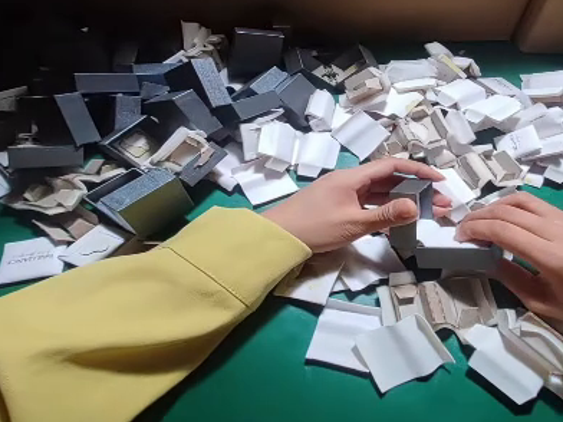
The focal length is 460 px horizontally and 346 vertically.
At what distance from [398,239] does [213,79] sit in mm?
210

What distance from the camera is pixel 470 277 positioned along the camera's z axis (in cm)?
31.7

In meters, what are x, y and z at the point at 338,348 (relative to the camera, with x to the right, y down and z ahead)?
(0.039, 0.110, 0.316)

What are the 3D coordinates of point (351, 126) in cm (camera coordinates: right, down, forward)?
(6.3, -10.0, 40.3)

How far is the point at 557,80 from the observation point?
15.89 inches

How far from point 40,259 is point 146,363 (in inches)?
5.68

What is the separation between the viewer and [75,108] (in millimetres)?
361

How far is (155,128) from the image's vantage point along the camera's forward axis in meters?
0.404

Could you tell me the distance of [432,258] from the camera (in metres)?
0.310

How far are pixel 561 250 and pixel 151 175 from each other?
267 mm

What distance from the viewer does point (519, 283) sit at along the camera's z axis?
0.295 m

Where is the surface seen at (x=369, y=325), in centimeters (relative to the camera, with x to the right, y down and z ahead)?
(6.0, 9.6, 32.0)

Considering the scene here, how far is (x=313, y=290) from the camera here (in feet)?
1.077

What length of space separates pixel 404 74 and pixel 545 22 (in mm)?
201

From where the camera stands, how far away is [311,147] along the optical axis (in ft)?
1.320

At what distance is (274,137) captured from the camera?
384 mm
